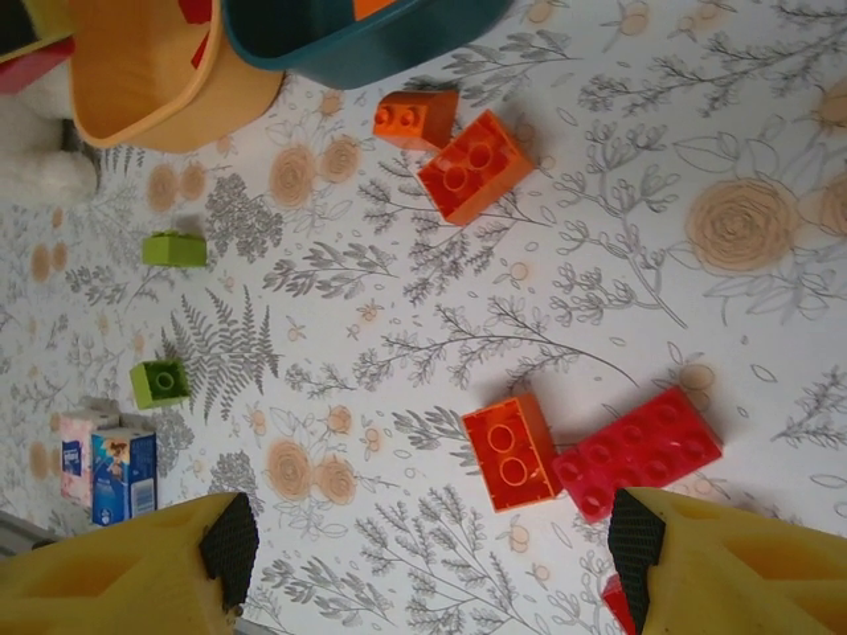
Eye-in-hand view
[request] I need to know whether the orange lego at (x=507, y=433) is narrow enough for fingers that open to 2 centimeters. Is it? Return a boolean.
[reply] false
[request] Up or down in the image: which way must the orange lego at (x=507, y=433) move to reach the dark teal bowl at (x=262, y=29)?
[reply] up
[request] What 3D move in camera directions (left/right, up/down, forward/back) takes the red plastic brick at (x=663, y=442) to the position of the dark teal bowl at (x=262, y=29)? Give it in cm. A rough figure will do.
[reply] left: 19 centimeters, up: 21 centimeters, forward: 8 centimeters
